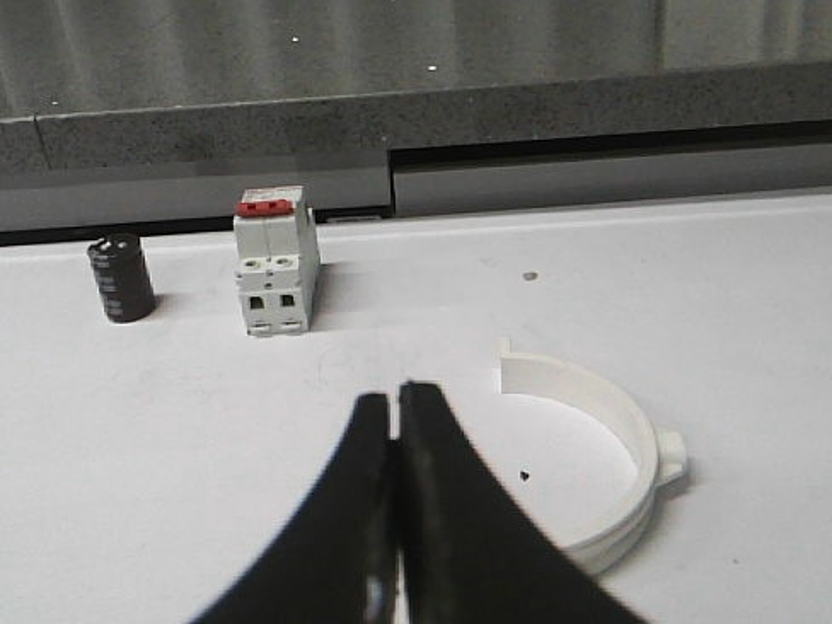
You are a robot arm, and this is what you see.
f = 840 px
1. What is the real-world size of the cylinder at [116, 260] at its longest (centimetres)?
Looks like 5.2 cm.
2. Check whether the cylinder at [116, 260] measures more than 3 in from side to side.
No
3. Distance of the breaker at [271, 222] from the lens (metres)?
Close to 0.463 m.
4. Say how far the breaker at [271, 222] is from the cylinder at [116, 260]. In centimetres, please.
About 9.8 cm, straight-line.
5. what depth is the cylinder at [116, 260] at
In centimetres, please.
The cylinder at [116, 260] sits about 48.7 cm away.
